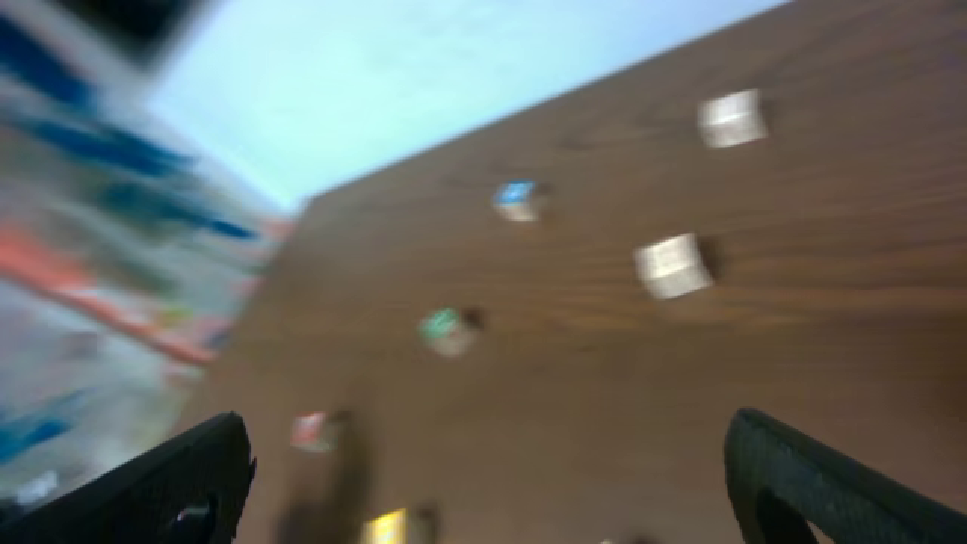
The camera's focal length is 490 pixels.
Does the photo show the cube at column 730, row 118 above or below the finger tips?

above

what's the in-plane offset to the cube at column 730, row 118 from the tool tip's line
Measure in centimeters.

19.5 right, 2.0 up

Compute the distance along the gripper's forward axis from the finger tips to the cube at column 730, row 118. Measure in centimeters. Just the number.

32.7

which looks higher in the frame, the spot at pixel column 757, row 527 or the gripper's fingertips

the gripper's fingertips

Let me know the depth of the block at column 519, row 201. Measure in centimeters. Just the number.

50.1

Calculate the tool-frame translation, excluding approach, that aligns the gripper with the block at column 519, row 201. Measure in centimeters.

3.8 right, 7.4 down

